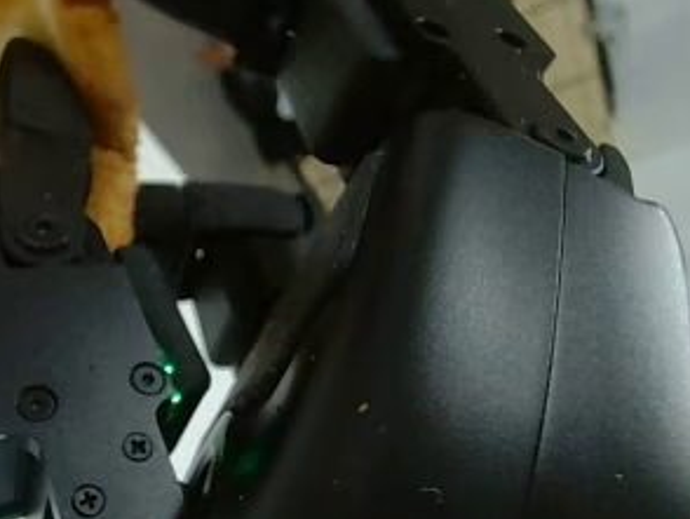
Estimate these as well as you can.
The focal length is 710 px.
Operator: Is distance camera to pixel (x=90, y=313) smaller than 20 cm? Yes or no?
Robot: yes
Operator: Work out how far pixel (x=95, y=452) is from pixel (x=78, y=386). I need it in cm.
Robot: 0.7 cm
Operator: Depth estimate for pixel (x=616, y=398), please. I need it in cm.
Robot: 6.8 cm
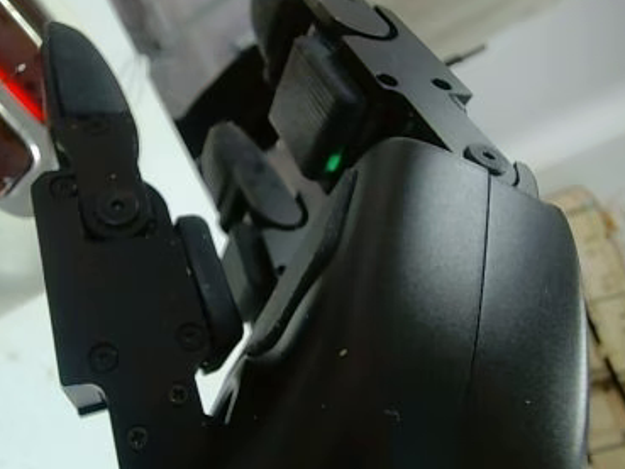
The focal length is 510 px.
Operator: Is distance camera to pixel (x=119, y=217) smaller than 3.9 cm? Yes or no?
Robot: no
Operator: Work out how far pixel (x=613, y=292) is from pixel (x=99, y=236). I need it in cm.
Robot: 316.6 cm
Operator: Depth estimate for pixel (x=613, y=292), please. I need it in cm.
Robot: 283.3 cm
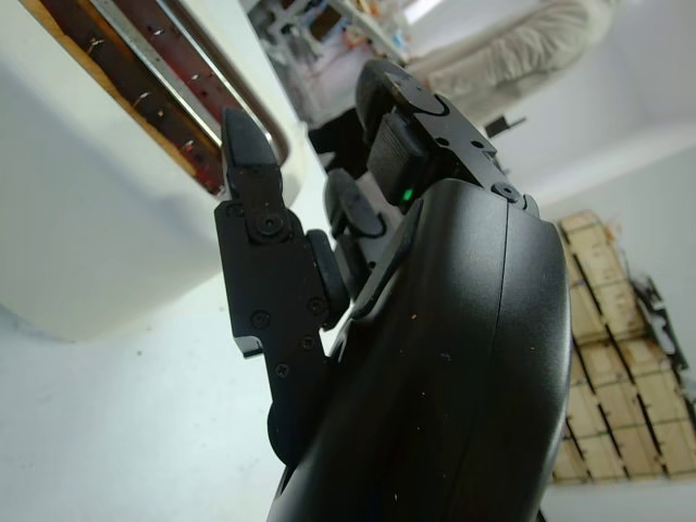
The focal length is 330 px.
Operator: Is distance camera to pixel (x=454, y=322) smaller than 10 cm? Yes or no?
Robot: yes
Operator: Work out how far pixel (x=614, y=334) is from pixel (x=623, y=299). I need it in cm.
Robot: 27.1 cm
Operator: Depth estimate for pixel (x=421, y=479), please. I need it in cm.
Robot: 5.0 cm
